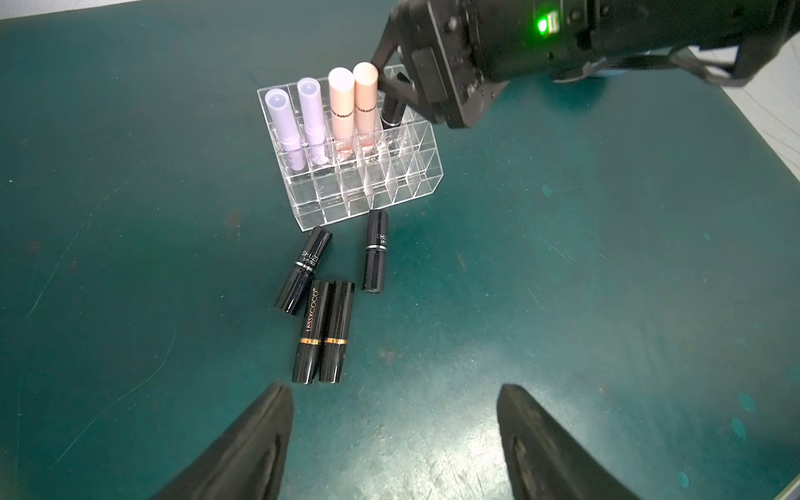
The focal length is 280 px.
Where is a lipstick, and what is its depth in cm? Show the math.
Position in the image: (379, 217)
Edge pixels: (373, 292), (379, 209)
Apparent size = √((379 - 373)² + (292 - 209)²) = 83 px
True size ≈ 7.7 cm
Distance = focal length · true size / apparent size = 280 · 7.7 / 83 = 26.0 cm
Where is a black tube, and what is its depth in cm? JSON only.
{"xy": [301, 275], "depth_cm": 24.8}
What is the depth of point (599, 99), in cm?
38.3
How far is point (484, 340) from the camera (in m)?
0.269
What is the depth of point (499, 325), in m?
0.275
